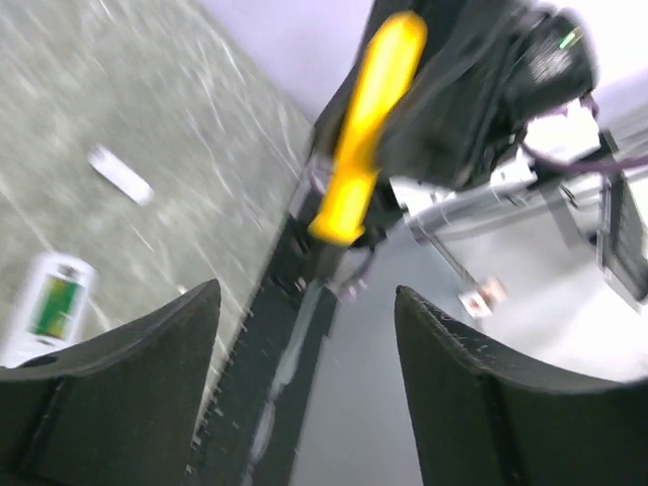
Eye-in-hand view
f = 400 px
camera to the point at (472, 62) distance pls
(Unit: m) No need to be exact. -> 0.17 m.
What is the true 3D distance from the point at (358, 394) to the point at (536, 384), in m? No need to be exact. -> 0.50 m.
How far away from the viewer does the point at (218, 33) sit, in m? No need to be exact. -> 0.61 m.
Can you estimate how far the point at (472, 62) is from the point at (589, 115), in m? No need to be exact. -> 0.36 m.
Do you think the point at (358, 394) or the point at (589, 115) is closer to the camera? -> The point at (589, 115).
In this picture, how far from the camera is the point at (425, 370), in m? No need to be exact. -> 0.10 m.
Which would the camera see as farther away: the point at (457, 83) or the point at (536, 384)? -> The point at (457, 83).
